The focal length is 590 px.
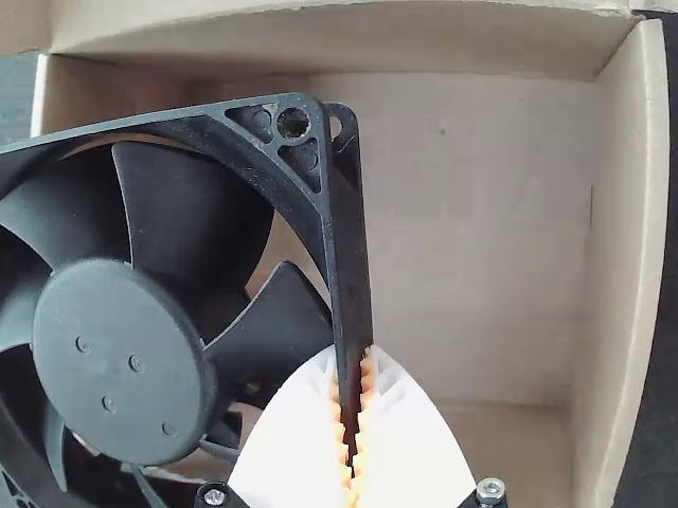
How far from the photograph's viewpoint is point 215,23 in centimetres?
13.3

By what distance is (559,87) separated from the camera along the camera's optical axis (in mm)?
189

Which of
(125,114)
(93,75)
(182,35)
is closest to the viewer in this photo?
(182,35)

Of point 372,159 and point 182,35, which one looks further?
point 372,159

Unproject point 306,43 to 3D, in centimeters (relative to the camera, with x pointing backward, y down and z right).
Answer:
(-16.0, -6.5, -1.2)

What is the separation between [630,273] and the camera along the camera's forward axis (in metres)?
0.122

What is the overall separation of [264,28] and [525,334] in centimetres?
14.1

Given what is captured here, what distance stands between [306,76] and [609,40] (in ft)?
0.420

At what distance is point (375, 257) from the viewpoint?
0.221 m

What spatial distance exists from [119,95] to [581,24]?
0.154 meters

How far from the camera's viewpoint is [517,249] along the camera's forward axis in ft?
0.667

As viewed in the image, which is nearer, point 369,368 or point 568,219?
point 369,368

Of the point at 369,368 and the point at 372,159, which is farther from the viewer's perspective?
the point at 372,159

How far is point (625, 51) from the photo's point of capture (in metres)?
0.121

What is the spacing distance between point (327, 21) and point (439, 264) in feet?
0.352

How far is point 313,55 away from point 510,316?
11.6 cm

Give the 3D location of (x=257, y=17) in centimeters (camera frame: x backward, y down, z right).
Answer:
(-12.9, -6.1, -2.2)

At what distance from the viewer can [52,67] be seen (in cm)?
14.8

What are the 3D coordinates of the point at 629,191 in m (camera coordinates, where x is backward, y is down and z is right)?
(-0.127, -0.019, 0.070)

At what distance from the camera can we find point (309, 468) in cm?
10.6

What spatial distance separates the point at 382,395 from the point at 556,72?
0.408 ft

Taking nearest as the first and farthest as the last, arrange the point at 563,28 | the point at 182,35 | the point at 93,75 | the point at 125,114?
the point at 563,28
the point at 182,35
the point at 93,75
the point at 125,114

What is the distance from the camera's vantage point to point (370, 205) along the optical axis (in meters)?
0.218
